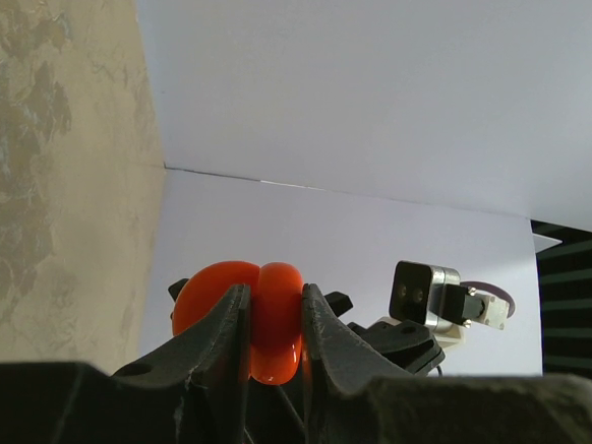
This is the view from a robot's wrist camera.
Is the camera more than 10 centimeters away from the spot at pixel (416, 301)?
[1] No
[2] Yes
[2]
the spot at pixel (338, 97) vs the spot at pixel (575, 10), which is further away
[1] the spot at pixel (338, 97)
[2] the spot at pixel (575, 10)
[1]
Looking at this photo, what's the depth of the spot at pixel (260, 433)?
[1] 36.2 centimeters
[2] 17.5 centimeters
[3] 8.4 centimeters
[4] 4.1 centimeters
[2]
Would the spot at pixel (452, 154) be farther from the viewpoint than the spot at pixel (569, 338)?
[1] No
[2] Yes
[1]
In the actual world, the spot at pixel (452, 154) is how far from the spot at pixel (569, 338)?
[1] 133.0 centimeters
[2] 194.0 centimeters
[2]
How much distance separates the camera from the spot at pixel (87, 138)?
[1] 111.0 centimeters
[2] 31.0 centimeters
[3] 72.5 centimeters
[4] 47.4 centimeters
[2]
